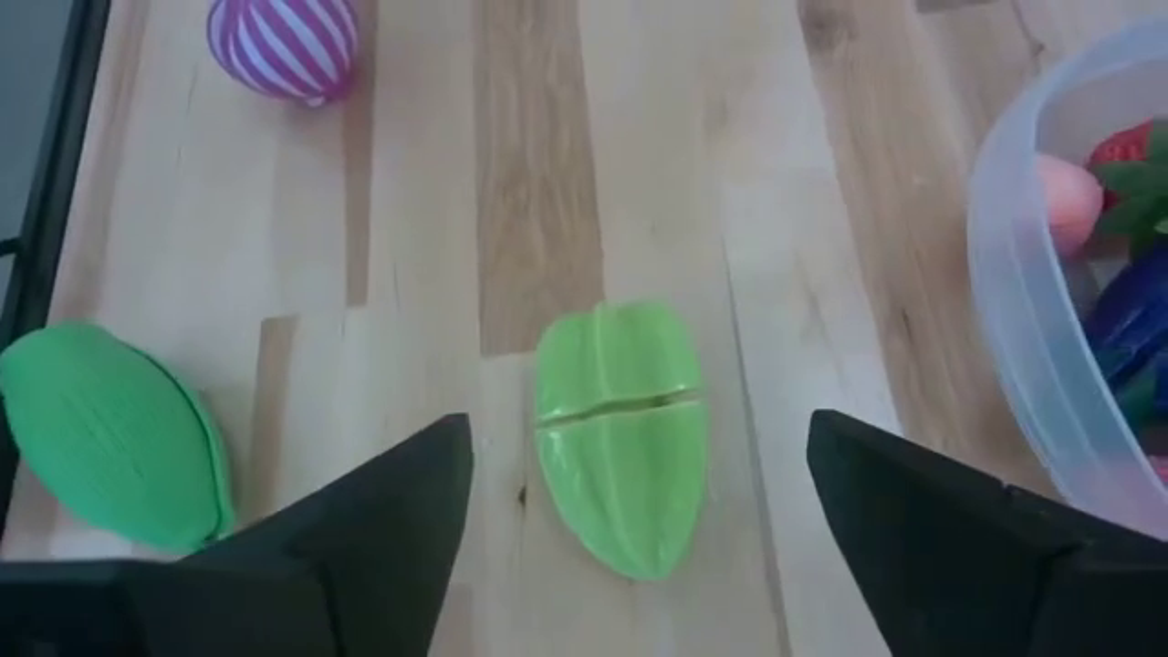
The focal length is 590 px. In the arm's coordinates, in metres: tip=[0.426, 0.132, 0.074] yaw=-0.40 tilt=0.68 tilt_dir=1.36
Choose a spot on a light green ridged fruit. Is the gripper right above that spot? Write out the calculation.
Light green ridged fruit: at (621, 395)
Spot straight below the gripper: (653, 459)
Gap right in the picture ≈ -0.008 m
Gap up in the picture ≈ 0.017 m
Picture right, in the arm's axes = (cos(yaw), sin(yaw)) = (cos(-0.40), sin(-0.40)) = (0.921, -0.389)
Picture up, in the arm's axes = (-sin(yaw), cos(yaw)) = (0.389, 0.921)
Move = gap right × picture right + gap up × picture up = -0.008 × (0.921, -0.389) + 0.017 × (0.389, 0.921) = (-0.001, 0.019) m
New position = tip + move = (0.426, 0.132) + (-0.001, 0.019) = (0.425, 0.151) m
Length of the move = √((-0.001)² + 0.019²) = 0.019 m
Lined up (within 0.02 m)? 0.019 < 0.02, so yes
